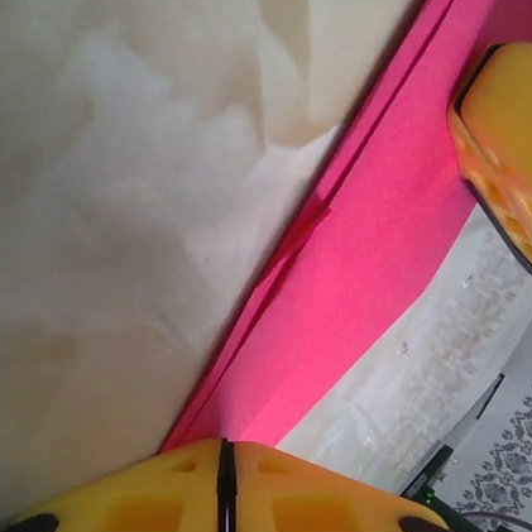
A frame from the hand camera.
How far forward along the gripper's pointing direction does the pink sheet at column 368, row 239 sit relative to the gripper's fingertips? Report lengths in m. 0.027 metres
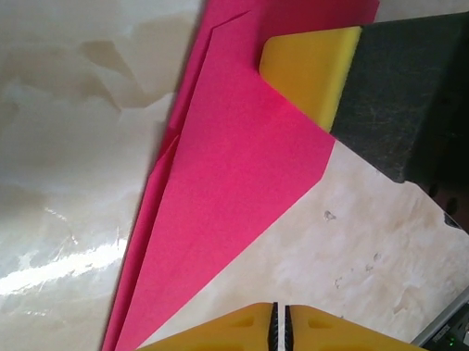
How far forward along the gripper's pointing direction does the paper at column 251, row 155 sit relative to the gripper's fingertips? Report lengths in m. 0.078 metres
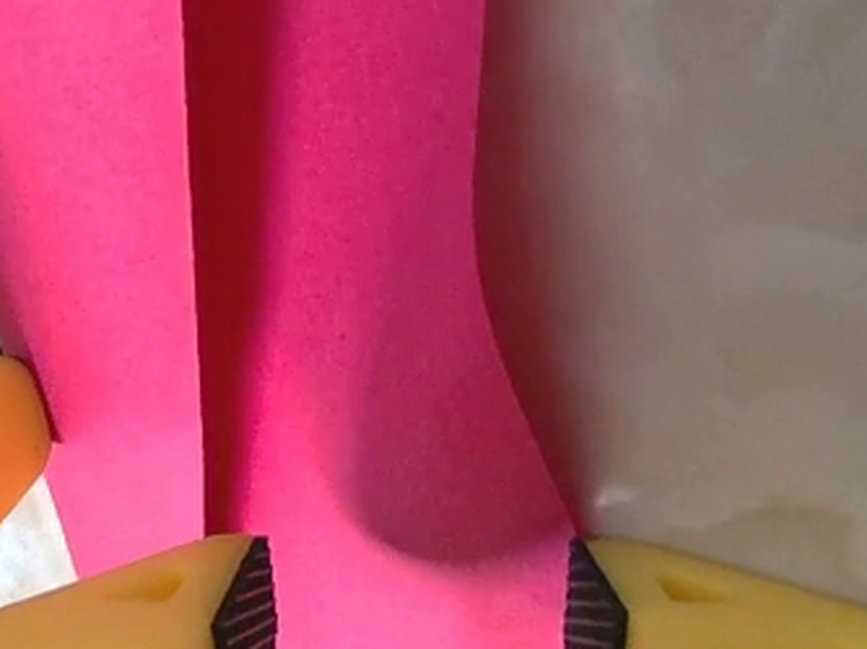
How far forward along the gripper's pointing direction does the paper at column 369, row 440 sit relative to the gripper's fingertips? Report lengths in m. 0.010 metres
